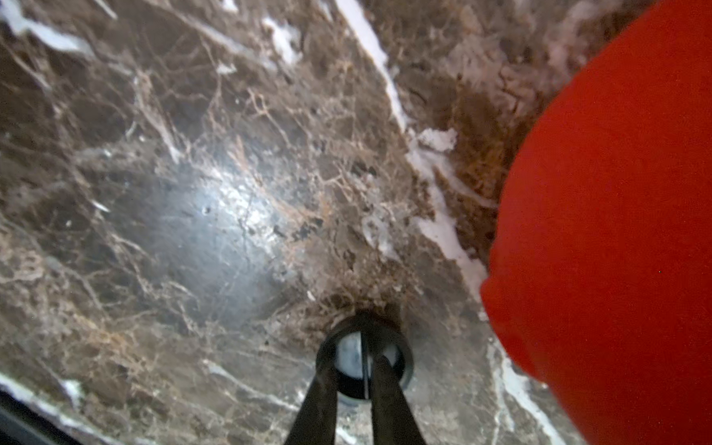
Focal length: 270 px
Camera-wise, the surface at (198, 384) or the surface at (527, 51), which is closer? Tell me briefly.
The surface at (527, 51), I think.
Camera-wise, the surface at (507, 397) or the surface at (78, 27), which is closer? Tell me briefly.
The surface at (78, 27), I think.
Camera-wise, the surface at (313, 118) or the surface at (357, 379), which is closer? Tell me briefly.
The surface at (313, 118), I think.
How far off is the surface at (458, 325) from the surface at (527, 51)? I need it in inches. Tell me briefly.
Around 3.5 in.
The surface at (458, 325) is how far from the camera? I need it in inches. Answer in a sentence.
That's 4.1 in.
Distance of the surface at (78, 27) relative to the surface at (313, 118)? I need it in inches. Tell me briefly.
Estimated: 2.7 in.
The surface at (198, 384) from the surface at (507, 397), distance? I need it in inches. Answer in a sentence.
It's about 5.0 in.
